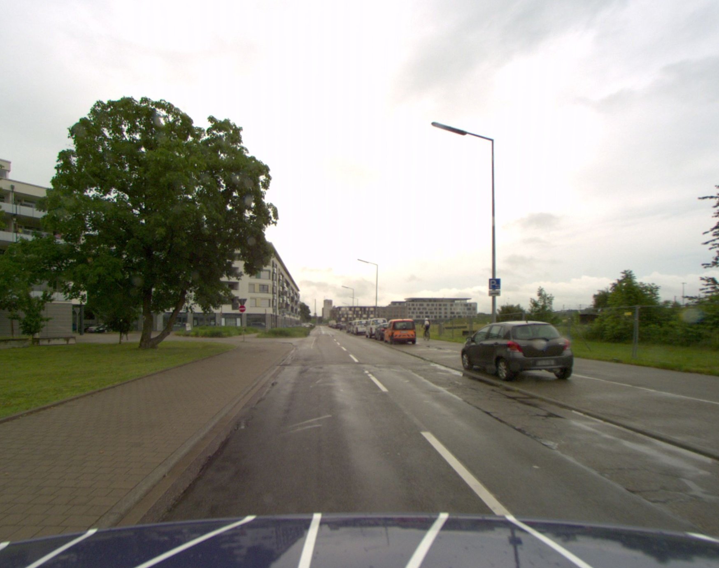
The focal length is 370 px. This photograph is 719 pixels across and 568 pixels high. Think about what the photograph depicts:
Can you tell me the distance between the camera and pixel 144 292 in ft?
59.6

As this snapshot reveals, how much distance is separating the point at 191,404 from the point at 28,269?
509 inches

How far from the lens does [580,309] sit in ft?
131

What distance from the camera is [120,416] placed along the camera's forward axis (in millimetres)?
5896

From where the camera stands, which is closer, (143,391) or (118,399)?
(118,399)

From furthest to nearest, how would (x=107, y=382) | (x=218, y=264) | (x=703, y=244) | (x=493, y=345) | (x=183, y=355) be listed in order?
(x=703, y=244)
(x=218, y=264)
(x=183, y=355)
(x=493, y=345)
(x=107, y=382)

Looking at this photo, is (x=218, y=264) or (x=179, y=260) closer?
(x=179, y=260)

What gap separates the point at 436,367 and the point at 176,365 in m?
9.60

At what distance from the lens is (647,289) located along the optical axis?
23856mm

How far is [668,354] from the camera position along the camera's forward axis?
1790cm

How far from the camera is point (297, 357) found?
1769cm

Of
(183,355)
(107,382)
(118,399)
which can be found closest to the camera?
(118,399)

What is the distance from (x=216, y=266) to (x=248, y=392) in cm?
1114

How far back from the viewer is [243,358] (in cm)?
1572

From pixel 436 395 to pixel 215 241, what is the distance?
15.5m

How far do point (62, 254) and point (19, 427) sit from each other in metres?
12.8

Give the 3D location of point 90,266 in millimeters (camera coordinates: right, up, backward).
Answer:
(-10735, 713, -13898)

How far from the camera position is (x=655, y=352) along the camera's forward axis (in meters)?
19.1

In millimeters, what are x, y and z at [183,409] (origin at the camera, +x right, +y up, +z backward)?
(-3377, -2367, -6571)

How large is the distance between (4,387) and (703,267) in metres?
34.3

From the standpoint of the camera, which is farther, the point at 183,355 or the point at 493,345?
the point at 183,355

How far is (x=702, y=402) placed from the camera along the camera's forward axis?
7.97m

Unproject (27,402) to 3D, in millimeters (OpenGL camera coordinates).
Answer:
(-6424, -2247, -6328)
